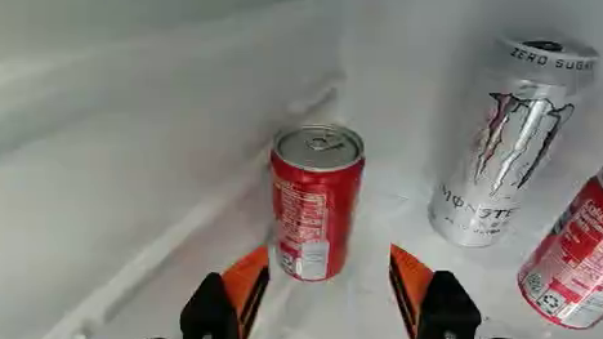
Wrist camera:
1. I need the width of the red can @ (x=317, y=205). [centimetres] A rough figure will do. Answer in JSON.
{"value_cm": 5}
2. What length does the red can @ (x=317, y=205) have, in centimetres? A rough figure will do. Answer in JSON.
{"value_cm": 11}
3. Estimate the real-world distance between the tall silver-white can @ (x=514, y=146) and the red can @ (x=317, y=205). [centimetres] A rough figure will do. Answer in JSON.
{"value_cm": 13}
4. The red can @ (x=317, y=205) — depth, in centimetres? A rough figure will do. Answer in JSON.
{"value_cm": 18}
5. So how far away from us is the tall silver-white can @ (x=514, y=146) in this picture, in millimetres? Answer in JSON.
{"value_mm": 195}
